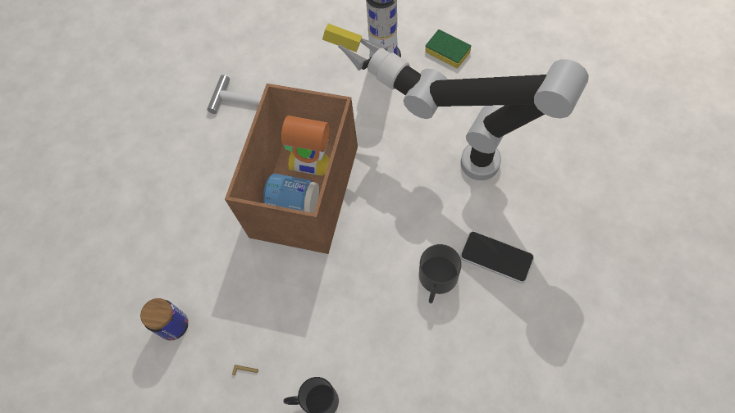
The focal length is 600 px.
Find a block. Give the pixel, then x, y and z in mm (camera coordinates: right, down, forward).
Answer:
(342, 37), at (-56, -380, 1343)

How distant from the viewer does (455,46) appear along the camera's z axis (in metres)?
1.624

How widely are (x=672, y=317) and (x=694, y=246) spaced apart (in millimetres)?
186

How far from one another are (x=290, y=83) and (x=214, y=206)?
1.325 ft

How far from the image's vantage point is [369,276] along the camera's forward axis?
1396mm

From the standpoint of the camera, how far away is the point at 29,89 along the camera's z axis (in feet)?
5.495

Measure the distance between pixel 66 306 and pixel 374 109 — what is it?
894 millimetres

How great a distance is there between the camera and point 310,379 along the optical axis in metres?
1.215

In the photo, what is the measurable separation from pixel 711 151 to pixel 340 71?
0.970 metres

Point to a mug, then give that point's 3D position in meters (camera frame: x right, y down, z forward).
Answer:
[439,270], at (0.166, 0.147, 1.390)

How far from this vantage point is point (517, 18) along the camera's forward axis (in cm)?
168.9

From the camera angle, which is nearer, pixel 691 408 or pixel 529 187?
pixel 691 408

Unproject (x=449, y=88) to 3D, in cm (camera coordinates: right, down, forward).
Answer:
(16.9, -24.5, 124.1)

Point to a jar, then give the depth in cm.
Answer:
(164, 319), 126.3 cm

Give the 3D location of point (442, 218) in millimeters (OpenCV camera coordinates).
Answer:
(181, 29, 1447)

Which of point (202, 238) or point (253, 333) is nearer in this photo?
point (253, 333)

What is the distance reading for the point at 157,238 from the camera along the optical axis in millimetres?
1465

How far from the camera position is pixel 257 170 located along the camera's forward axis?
140.1cm

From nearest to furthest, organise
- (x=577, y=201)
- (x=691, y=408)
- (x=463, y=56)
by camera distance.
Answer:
1. (x=691, y=408)
2. (x=577, y=201)
3. (x=463, y=56)

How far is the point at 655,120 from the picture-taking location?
5.015 ft
